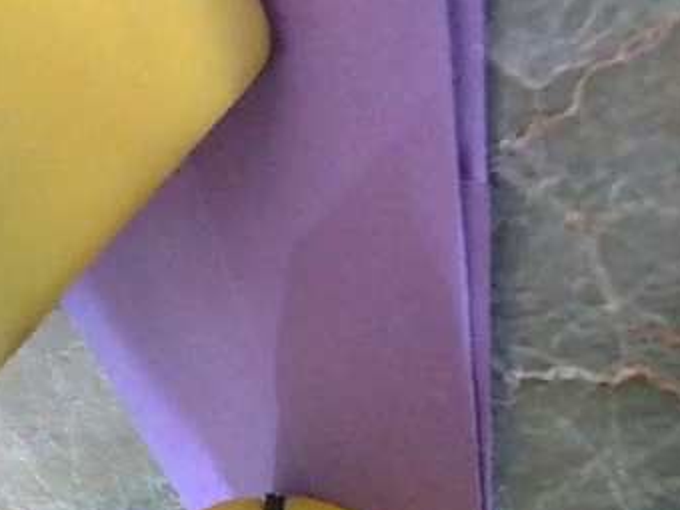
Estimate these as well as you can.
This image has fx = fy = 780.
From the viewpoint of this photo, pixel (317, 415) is 8.5 cm away.
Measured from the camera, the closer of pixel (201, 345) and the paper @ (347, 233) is the paper @ (347, 233).
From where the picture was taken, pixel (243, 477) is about 9.8 cm away.
